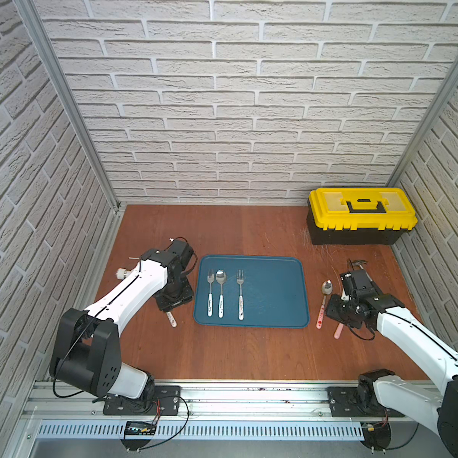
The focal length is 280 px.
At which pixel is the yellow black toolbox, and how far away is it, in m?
(337, 215), 0.972 m
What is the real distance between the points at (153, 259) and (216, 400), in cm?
46.0
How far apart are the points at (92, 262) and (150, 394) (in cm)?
61.3
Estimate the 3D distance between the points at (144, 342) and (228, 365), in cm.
27.3
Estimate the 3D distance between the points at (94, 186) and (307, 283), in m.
0.90
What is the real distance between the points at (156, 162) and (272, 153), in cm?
46.2
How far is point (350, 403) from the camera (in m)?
0.75
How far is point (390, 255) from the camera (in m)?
1.07
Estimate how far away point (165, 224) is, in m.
1.16
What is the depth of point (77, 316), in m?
0.45
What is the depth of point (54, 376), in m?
0.44
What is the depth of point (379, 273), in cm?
102.2
